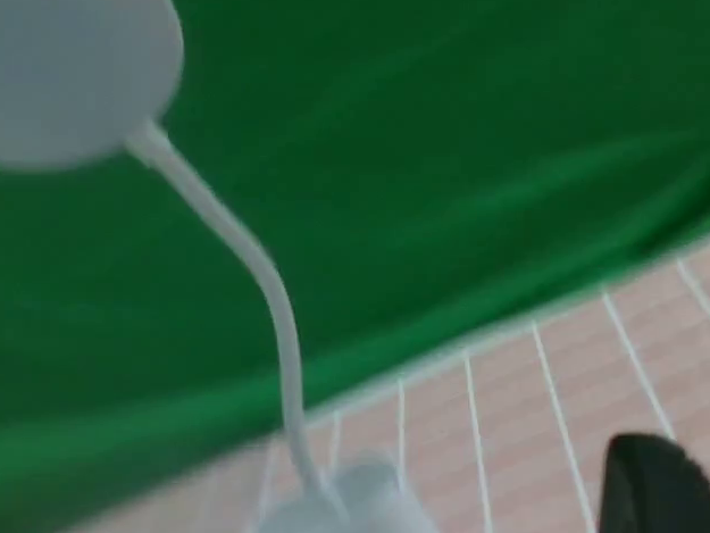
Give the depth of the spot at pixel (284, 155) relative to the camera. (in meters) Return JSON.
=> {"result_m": 0.633}
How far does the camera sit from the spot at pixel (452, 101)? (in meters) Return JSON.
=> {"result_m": 0.625}
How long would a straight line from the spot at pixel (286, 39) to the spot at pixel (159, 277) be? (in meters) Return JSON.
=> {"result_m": 0.176}
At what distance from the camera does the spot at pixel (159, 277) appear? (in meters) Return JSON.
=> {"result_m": 0.663}
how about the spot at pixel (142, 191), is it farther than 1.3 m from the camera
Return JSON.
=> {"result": false}
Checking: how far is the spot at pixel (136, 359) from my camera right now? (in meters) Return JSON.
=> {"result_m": 0.691}
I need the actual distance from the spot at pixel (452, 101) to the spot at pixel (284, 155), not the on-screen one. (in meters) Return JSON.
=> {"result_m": 0.108}
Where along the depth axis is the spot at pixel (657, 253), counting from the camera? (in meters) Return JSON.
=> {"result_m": 0.648}
